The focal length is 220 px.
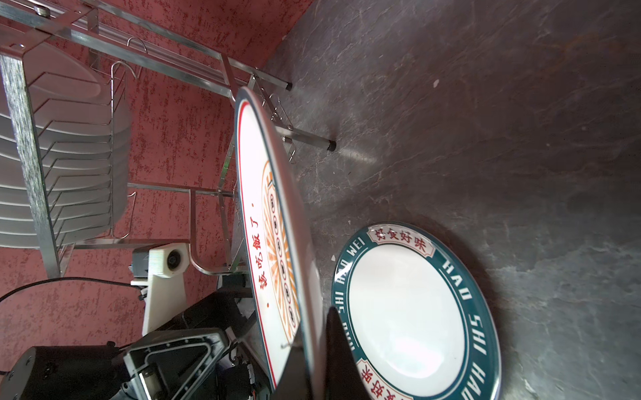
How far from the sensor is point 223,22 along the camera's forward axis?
1.868 ft

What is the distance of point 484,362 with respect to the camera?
16.5 centimetres

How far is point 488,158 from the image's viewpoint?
0.190 meters

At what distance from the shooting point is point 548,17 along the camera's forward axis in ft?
0.552

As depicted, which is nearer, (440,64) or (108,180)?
(440,64)

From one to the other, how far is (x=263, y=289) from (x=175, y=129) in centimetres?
71.1

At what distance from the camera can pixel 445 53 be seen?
0.229 m

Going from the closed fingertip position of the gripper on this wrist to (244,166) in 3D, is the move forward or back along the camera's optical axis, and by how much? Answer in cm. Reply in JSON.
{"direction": "forward", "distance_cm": 9.1}

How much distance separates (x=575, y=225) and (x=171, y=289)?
1.146 feet

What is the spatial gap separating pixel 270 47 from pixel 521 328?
727 millimetres

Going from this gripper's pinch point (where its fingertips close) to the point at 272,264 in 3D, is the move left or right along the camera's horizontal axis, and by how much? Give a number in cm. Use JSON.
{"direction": "left", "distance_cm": 3.2}

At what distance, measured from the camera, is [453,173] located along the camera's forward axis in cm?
21.2

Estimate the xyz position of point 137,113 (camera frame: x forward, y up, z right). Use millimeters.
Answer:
(656, 220, -520)

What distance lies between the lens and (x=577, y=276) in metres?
0.144

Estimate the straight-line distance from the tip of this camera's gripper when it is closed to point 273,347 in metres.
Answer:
0.097

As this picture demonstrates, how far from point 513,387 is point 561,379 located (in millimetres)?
30

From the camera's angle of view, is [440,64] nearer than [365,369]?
Yes

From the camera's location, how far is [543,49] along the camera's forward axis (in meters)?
0.169

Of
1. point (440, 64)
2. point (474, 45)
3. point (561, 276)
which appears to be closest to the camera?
point (561, 276)

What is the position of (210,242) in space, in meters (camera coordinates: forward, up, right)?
(0.749, -0.150, -0.351)

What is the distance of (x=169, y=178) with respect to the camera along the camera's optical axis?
0.694m

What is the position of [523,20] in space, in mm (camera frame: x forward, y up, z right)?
(181, 130, 166)

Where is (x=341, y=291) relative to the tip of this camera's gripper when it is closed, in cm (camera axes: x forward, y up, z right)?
(20.0, -6.9, 3.4)

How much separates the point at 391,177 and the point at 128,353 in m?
0.293

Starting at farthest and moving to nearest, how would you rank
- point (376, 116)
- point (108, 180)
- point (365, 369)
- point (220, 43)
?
point (220, 43)
point (108, 180)
point (376, 116)
point (365, 369)

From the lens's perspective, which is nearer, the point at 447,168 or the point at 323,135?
the point at 447,168

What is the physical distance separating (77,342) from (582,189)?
3.083 feet
